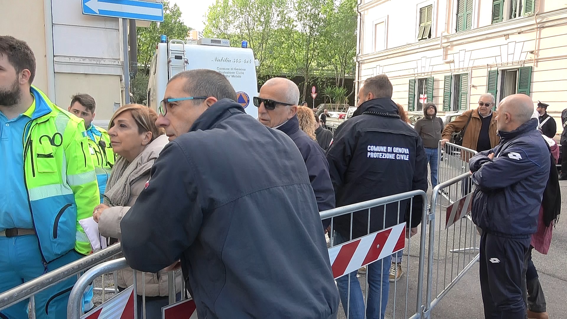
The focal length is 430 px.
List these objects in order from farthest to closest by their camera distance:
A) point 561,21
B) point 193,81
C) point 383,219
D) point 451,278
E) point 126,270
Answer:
point 561,21 > point 451,278 > point 383,219 > point 126,270 > point 193,81

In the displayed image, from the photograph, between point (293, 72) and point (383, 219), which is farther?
point (293, 72)

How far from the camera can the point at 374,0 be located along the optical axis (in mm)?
25562

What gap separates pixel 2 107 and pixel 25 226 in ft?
2.21

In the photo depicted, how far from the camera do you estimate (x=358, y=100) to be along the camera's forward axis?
3607 mm

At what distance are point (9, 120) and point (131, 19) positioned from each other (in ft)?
14.0

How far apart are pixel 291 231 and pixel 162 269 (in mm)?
479

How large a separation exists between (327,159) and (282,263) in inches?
79.7

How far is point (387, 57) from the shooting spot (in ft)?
83.0

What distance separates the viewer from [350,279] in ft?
9.27

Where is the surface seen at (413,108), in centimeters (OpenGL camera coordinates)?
(708, 275, -2309)

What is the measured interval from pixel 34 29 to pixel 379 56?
22.5 meters

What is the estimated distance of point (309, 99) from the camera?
4109 centimetres

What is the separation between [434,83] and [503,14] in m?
4.67

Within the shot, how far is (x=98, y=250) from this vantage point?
2.07 m

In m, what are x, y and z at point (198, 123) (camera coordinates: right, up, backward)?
(-0.30, 0.13, -1.52)

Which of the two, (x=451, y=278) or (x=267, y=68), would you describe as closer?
(x=451, y=278)

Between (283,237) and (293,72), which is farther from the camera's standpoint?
(293,72)

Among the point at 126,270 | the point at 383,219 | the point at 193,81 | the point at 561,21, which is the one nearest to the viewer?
the point at 193,81

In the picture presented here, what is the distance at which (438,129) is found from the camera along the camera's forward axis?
8.53 m

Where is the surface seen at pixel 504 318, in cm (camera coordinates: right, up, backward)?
(169, -122, -325)

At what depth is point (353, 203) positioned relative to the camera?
3418mm

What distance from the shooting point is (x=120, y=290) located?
8.19 ft
